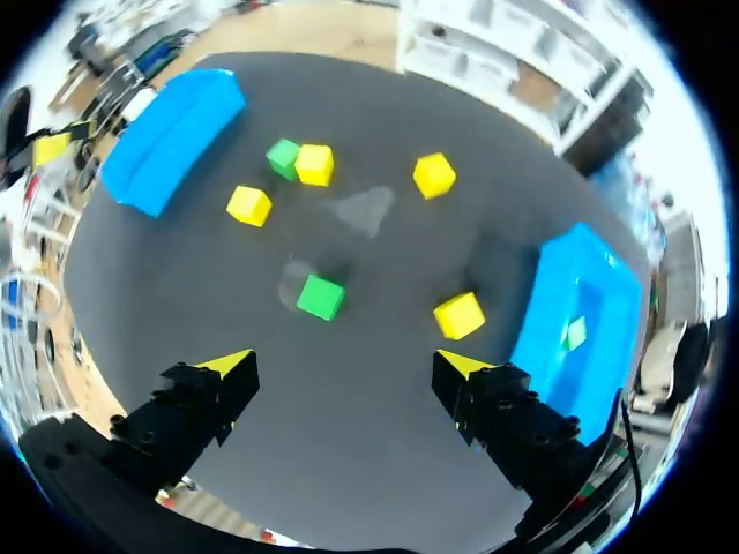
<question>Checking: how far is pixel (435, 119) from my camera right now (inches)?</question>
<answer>10.3 in</answer>
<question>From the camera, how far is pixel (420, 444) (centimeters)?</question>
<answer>18.9 cm</answer>
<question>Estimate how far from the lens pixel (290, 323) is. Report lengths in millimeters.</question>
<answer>220 mm</answer>
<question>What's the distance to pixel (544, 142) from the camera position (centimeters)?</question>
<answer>25.1 cm</answer>
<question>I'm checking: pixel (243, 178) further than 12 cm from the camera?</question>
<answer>yes</answer>
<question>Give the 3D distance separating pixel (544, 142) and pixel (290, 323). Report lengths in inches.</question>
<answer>16.9 in</answer>
